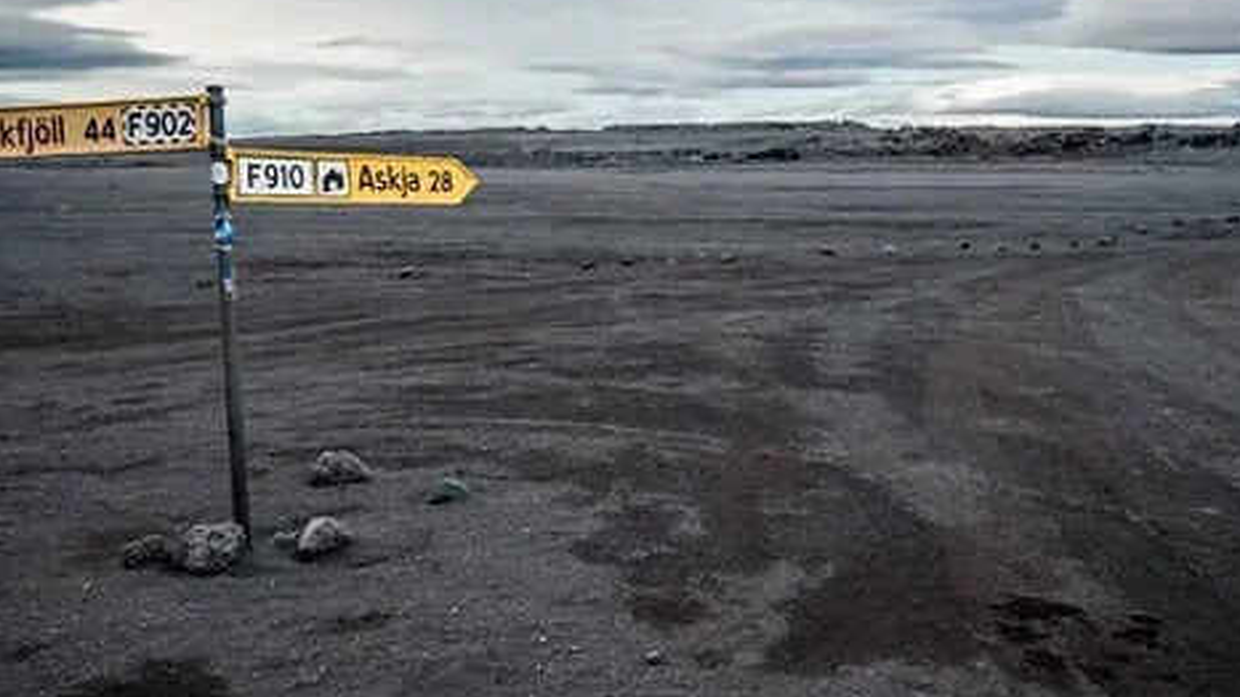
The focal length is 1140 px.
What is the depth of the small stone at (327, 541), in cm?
717.6
